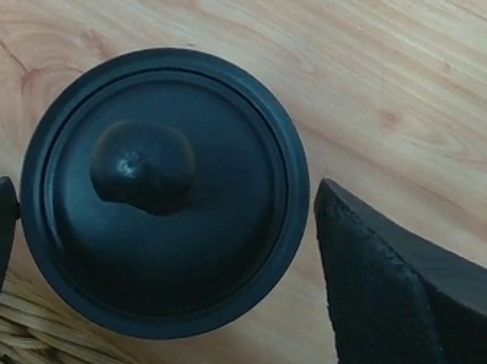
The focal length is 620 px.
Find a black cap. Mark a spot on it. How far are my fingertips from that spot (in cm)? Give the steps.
Where the fingertips would meet: at (158, 193), depth ≈ 14.9 cm
Black cap: at (165, 166), depth ≈ 9.5 cm
Forward = object depth − fingertip depth = 9.5 − 14.9 = -5.4 cm
Right of the fingertips ≈ 0.3 cm
Down from the fingertips ≈ -1.1 cm
Total distance = √(forward² + right² + down²) = √((-5.4)² + 0.3² + (-1.1)²) = 5.5 cm
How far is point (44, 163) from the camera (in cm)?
13.4
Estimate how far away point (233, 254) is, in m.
0.127
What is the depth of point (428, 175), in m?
0.234
